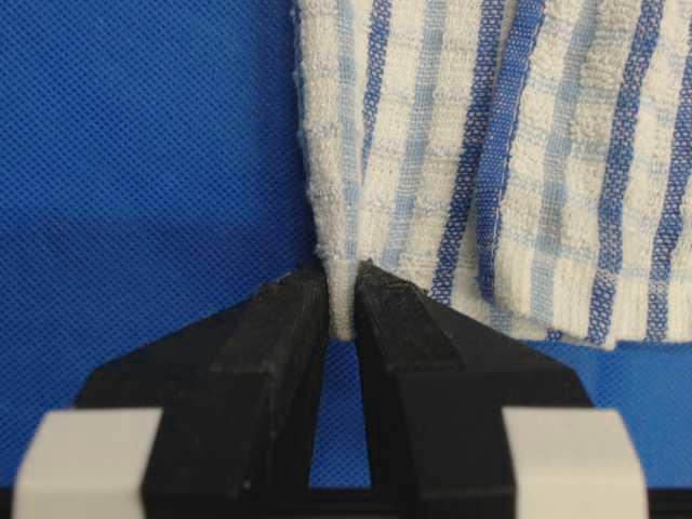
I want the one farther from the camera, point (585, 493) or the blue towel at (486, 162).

blue towel at (486, 162)

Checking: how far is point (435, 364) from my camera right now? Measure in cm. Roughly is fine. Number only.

10

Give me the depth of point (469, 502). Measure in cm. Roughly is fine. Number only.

8

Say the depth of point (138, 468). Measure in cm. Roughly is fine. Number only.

8

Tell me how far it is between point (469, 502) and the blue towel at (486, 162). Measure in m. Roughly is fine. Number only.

0.11

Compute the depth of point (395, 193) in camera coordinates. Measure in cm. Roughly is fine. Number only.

17

